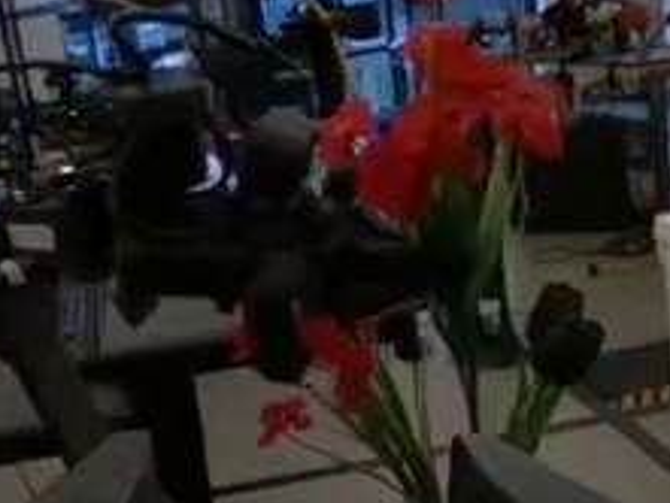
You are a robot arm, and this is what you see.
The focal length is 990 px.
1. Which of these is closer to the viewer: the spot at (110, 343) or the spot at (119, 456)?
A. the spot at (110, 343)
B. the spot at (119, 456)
B. the spot at (119, 456)
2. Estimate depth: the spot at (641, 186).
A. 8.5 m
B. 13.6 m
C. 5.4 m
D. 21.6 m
C. 5.4 m
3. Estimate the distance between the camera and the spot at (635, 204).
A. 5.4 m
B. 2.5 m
A. 5.4 m
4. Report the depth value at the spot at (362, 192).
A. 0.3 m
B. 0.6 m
B. 0.6 m
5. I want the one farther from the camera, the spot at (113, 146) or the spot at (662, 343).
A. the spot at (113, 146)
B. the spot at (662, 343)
B. the spot at (662, 343)
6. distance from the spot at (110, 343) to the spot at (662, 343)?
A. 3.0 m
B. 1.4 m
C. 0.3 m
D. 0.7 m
A. 3.0 m
